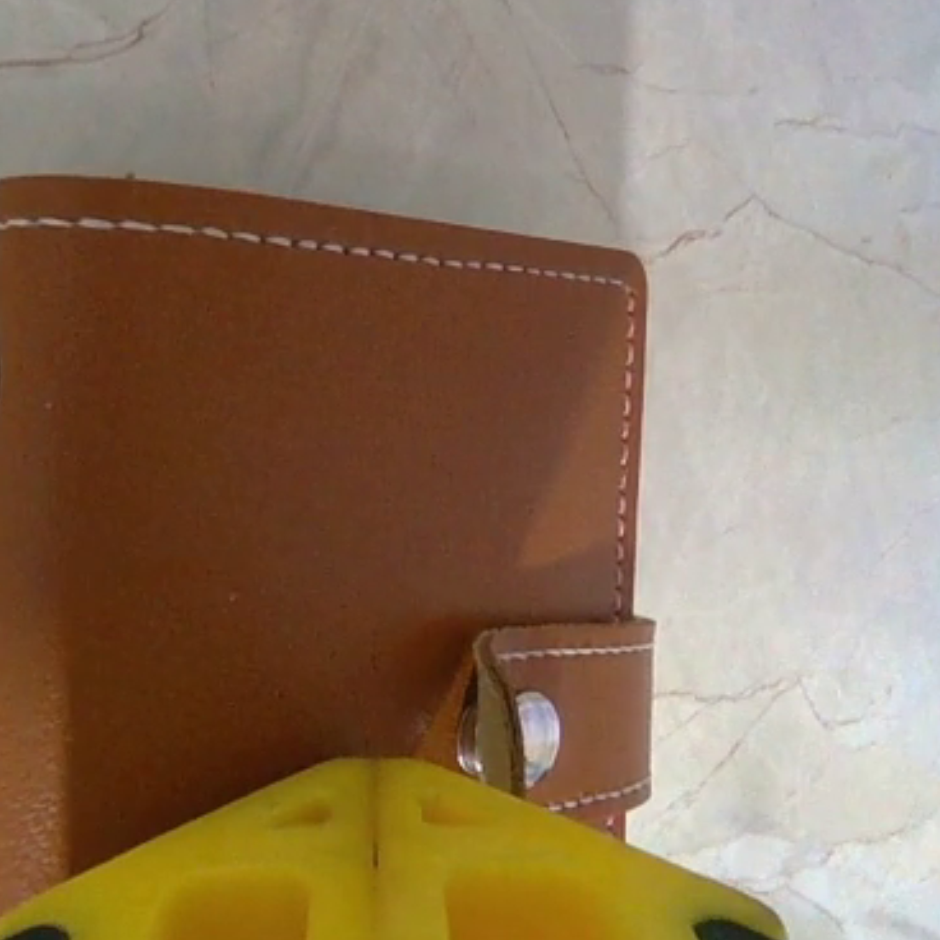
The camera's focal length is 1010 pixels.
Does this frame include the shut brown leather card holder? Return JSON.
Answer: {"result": true}
